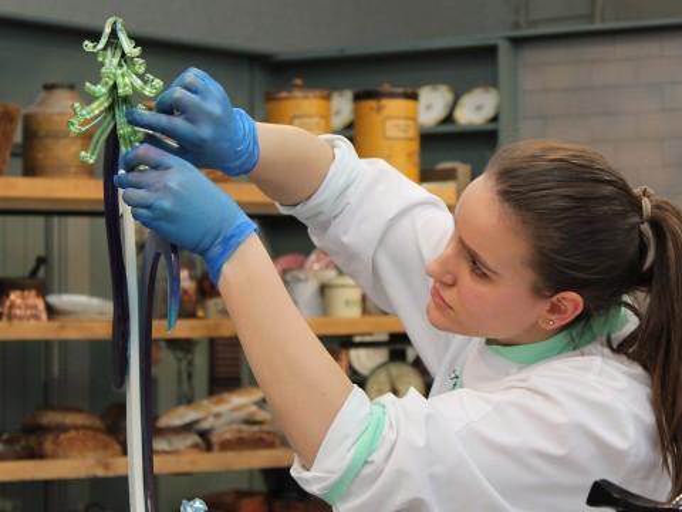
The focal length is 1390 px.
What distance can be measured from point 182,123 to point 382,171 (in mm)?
504

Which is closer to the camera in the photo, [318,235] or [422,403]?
[422,403]

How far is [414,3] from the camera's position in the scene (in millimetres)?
6501

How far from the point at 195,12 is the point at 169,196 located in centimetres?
436

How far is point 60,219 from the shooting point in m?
4.52

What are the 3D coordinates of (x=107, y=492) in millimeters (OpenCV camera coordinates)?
(-740, 749, 4414)

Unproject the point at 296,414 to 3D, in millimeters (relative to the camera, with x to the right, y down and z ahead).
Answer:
(-44, 157, 1378)

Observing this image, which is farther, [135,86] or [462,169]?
[462,169]

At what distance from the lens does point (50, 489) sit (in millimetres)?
4348

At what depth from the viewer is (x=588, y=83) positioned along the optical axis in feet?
17.2

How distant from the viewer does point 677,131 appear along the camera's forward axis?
5.15 metres

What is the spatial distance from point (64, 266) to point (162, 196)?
3299 millimetres

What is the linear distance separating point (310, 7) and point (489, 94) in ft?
3.89

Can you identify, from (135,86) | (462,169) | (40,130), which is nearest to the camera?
(135,86)

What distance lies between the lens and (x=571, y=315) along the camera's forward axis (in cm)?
154

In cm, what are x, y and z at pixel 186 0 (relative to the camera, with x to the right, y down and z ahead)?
(-61, -101, 552)

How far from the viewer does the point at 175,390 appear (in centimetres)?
468

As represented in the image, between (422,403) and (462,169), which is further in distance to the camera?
(462,169)

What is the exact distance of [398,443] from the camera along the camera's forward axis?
1.39m

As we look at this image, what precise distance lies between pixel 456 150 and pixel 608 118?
1.92 feet

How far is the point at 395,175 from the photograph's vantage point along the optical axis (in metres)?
1.85

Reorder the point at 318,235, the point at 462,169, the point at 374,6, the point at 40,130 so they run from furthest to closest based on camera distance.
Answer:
the point at 374,6
the point at 462,169
the point at 40,130
the point at 318,235

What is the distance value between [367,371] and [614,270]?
275 centimetres
